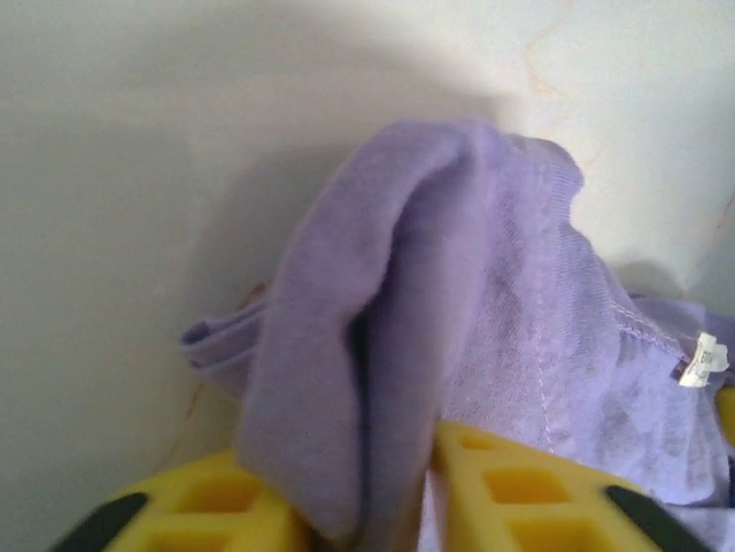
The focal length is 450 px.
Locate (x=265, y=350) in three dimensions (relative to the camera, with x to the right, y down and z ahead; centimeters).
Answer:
(-1.5, 1.1, 6.6)

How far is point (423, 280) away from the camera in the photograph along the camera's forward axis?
79mm

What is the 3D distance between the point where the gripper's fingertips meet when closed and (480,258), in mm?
45

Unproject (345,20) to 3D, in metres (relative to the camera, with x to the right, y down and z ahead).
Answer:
(-0.004, -0.047, 0.083)

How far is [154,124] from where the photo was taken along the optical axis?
7.0 cm

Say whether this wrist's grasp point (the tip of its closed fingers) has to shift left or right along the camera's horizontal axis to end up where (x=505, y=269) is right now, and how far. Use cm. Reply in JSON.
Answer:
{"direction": "right", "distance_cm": 3.1}

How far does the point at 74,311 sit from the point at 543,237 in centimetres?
10.0

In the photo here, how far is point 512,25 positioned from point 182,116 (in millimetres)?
78

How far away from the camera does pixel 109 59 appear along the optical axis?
0.216 feet

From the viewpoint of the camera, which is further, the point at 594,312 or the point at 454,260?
the point at 594,312

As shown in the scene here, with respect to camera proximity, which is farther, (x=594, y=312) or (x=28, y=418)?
(x=594, y=312)

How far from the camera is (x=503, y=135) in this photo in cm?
10.2

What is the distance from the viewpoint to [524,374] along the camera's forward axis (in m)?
0.11

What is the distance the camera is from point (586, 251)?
0.399 ft

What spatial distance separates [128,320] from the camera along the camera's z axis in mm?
73

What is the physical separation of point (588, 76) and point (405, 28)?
6.0 centimetres

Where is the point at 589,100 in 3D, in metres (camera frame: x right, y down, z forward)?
(0.060, -0.047, 0.122)

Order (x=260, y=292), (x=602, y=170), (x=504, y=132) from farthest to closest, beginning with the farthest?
(x=602, y=170) > (x=504, y=132) > (x=260, y=292)

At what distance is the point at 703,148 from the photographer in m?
0.16

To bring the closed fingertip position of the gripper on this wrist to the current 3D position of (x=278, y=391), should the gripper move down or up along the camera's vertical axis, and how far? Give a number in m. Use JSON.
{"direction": "up", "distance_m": 0.018}

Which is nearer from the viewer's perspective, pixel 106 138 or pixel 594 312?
pixel 106 138

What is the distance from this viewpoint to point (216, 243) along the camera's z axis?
0.08 meters

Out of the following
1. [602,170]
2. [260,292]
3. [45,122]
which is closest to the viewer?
[45,122]

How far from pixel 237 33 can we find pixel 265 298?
4.5 cm

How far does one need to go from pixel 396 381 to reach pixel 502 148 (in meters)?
0.06

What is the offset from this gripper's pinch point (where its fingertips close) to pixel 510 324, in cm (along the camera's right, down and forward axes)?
(3.3, -2.3, 1.7)

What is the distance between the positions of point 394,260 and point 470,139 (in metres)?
0.03
